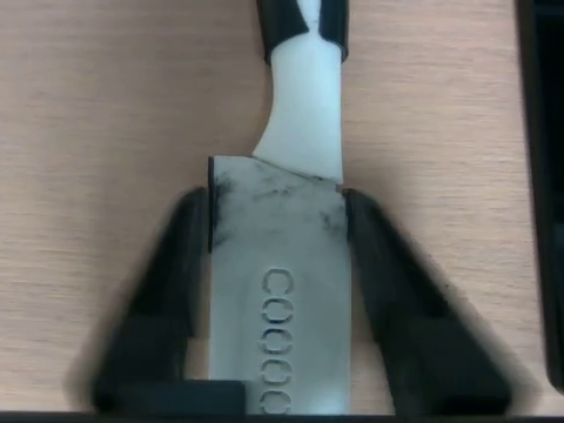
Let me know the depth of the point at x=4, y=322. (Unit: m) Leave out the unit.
0.125
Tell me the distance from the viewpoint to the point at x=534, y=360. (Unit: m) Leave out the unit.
0.142
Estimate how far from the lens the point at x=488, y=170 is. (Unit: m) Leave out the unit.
0.154
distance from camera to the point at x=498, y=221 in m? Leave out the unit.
0.151
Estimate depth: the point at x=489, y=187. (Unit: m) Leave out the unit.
0.153
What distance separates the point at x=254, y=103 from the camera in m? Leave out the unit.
0.150
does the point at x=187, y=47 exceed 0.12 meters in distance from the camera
Yep
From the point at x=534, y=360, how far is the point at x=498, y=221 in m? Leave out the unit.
0.050
